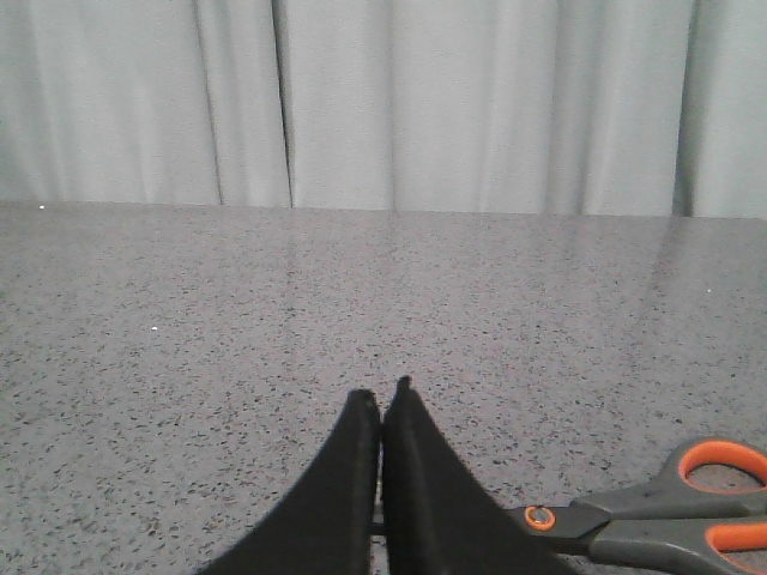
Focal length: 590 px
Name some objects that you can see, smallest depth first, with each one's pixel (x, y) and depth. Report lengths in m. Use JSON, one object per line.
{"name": "gray and orange scissors", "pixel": [668, 522], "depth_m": 0.213}
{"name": "white curtain", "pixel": [626, 107], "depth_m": 0.570}

